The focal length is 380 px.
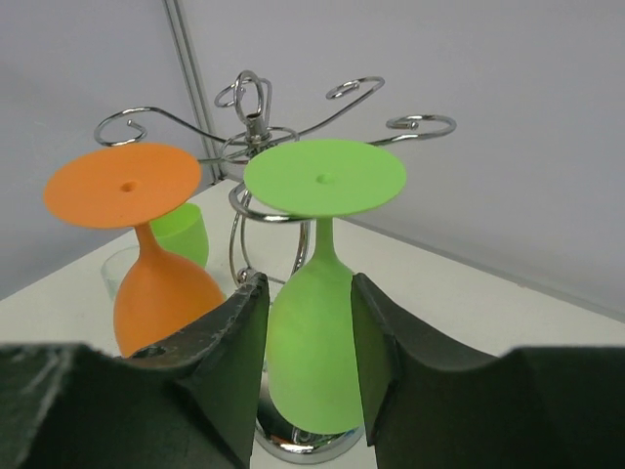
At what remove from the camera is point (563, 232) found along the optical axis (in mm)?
521

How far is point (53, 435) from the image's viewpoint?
0.103 ft

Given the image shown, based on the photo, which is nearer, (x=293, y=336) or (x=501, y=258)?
(x=293, y=336)

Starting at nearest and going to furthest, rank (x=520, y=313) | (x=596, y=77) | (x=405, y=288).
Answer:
(x=596, y=77) < (x=520, y=313) < (x=405, y=288)

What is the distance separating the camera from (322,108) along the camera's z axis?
0.68 metres

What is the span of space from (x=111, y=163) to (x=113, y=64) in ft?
2.21

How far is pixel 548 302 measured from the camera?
53.7 centimetres

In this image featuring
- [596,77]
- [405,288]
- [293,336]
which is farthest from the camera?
[405,288]

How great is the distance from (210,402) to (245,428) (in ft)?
0.13

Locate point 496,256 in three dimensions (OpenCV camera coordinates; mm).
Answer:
(294, 31, 609)

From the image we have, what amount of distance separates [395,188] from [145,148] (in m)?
0.15

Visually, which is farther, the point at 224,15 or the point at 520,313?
the point at 224,15

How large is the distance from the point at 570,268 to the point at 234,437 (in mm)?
597

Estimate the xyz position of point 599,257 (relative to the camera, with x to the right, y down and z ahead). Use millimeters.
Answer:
(385, 27, 508)

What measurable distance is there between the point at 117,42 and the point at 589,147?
821 mm

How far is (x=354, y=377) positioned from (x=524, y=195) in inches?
17.33

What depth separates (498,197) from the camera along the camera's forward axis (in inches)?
21.94

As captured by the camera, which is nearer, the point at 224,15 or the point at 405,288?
the point at 405,288

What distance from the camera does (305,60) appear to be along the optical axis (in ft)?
2.13

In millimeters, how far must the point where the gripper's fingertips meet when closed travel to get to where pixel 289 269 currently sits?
507

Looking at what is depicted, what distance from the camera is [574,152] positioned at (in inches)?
18.23

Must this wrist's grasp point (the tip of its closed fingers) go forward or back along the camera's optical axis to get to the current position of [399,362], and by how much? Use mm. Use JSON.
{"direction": "back", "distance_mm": 78}

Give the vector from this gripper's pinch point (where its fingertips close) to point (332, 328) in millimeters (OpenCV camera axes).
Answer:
(11, 31, 54)

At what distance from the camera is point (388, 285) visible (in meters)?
0.60

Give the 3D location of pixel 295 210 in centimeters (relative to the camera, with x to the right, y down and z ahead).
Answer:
(-0.8, -1.1, 15.4)

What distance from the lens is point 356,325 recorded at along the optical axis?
128mm

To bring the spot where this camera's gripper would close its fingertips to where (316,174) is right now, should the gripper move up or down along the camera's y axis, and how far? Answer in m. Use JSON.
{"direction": "up", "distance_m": 0.047}
